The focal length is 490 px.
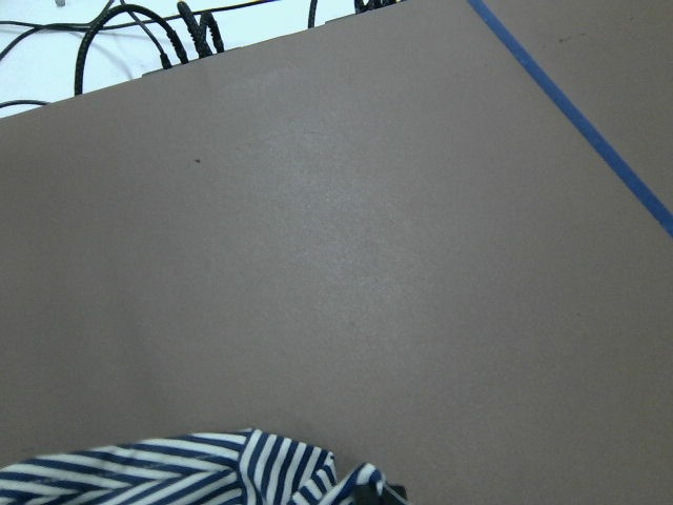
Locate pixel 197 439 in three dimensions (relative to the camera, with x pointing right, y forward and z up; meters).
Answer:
(-0.057, 0.198, -0.077)

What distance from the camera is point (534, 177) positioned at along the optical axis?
270 millimetres

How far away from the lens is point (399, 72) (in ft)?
1.014

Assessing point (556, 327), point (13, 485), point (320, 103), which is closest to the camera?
point (13, 485)

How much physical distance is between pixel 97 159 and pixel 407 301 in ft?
0.620

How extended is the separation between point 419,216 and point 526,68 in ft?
0.447

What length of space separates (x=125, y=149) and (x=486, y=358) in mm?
223

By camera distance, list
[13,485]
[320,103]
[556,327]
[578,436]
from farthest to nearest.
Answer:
[320,103], [556,327], [578,436], [13,485]

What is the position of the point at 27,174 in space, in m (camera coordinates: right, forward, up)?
(-0.171, 0.268, 0.042)

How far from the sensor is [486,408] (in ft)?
0.691

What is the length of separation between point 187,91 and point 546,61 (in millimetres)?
229

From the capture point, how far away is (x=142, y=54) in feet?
1.534

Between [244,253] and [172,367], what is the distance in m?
0.064

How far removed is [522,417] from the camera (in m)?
0.209

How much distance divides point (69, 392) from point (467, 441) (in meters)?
0.172

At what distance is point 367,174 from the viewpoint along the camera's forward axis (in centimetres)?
27.1

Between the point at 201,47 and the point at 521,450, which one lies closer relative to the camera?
the point at 521,450

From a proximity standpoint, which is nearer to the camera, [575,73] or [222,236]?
[222,236]

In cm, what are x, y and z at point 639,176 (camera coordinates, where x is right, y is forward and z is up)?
(16.9, 27.1, 4.2)

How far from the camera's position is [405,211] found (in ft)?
0.850

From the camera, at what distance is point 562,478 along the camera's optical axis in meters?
0.198

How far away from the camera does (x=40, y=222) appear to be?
0.831 feet

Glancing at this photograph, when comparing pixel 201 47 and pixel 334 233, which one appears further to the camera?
pixel 201 47
